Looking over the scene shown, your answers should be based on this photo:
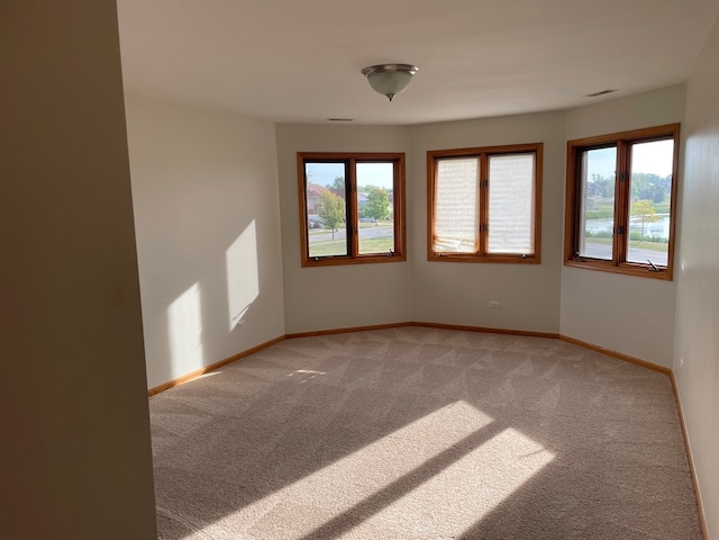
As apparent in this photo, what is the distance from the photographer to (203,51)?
285 cm

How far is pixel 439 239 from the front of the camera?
6102mm

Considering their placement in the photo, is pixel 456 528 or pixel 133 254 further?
pixel 456 528

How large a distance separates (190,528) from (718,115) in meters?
3.38

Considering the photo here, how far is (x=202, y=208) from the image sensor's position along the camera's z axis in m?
4.62

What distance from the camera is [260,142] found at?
5.29 meters

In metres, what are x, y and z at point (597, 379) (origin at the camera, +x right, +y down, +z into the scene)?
(2.07, 0.96, 4.29)

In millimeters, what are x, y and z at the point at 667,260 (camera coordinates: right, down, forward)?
(2646, -82, 4215)

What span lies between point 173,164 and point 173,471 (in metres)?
2.58

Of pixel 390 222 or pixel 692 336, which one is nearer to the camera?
pixel 692 336

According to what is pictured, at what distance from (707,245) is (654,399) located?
1676 mm

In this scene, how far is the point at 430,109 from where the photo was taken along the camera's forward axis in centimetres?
489

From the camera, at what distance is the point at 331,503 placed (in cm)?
261

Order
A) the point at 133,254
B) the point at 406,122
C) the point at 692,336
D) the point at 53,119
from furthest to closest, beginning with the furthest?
the point at 406,122
the point at 692,336
the point at 133,254
the point at 53,119

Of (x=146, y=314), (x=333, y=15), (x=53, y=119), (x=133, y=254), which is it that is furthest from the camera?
(x=146, y=314)

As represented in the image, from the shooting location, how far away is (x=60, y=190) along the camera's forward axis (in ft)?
3.78

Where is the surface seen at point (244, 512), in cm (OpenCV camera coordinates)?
(-60, 126, 255)

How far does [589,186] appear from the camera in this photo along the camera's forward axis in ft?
16.9

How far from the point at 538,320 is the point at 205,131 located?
4100mm

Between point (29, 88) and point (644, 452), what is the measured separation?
138 inches

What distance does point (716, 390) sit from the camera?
86.7 inches

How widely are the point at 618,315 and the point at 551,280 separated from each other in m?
0.89

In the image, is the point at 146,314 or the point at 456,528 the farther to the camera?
the point at 146,314
